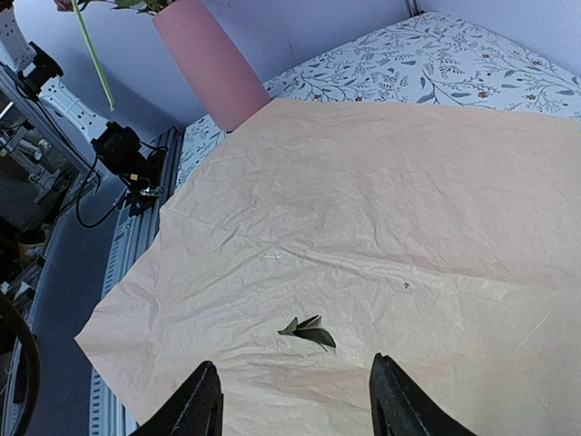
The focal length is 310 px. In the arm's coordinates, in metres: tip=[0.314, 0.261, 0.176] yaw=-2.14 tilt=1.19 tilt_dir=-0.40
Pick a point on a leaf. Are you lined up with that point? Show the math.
Leaf: at (321, 336)
Spot straight below the gripper: (378, 407)
Offset right in the picture ≈ -0.043 m
Offset up in the picture ≈ 0.070 m
Picture right, in the arm's axes = (cos(yaw), sin(yaw)) = (cos(-2.14), sin(-2.14)) = (-0.539, -0.842)
Picture up, in the arm's axes = (-sin(yaw), cos(yaw)) = (0.842, -0.539)
Move = offset right × picture right + offset up × picture up = -0.043 × (-0.539, -0.842) + 0.070 × (0.842, -0.539) = (0.082, -0.002) m
New position = tip + move = (0.314, 0.261) + (0.082, -0.002) = (0.396, 0.259) m
Distance to move = √(0.082² + (-0.002)²) = 0.082 m
Lined up (within 0.02 m)? 0.082 ≥ 0.02, so no
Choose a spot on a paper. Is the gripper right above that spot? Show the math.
Paper: at (418, 226)
Spot straight below the gripper: (378, 407)
Offset right in the picture ≈ 0.067 m
Offset up in the picture ≈ 0.163 m
Picture right, in the arm's axes = (cos(yaw), sin(yaw)) = (cos(-2.14), sin(-2.14)) = (-0.539, -0.842)
Picture up, in the arm's axes = (-sin(yaw), cos(yaw)) = (0.842, -0.539)
Move = offset right × picture right + offset up × picture up = 0.067 × (-0.539, -0.842) + 0.163 × (0.842, -0.539) = (0.101, -0.144) m
New position = tip + move = (0.314, 0.261) + (0.101, -0.144) = (0.415, 0.117) m
Distance to move = √(0.101² + (-0.144)²) = 0.176 m
Lined up (within 0.02 m)? 0.176 ≥ 0.02, so no
